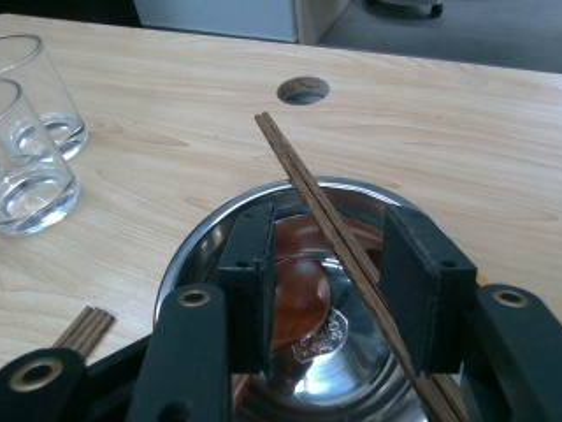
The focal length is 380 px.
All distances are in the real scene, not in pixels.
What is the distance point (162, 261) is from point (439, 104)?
0.26 m

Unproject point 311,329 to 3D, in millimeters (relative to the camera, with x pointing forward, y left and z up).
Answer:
(178, -15, -56)

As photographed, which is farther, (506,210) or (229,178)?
(229,178)

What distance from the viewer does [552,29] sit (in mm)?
1496

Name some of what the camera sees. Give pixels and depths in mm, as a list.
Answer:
- brown spoon (299, 294): 196 mm

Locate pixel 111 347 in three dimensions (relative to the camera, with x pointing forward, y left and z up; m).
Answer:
(0.213, 0.093, -0.075)

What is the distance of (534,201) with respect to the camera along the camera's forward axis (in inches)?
9.49

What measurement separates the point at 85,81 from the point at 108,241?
0.25m

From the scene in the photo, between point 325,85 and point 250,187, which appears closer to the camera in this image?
point 250,187

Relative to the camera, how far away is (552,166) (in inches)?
10.18

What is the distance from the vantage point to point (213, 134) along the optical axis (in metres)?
0.33

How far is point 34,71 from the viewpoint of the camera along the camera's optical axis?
285 mm

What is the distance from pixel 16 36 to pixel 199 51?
0.582 ft

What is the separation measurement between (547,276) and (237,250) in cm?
20.2

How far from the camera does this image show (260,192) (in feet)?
0.68

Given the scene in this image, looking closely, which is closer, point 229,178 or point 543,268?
point 543,268

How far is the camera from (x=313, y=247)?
0.21m

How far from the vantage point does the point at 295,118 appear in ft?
1.08
